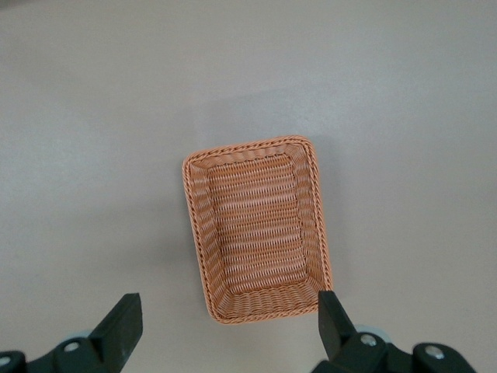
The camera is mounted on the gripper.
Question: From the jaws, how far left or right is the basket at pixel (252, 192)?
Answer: right: 20 millimeters

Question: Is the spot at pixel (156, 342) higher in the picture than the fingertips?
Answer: nope

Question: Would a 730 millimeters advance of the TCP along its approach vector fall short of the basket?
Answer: nope

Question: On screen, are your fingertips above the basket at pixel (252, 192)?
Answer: nope

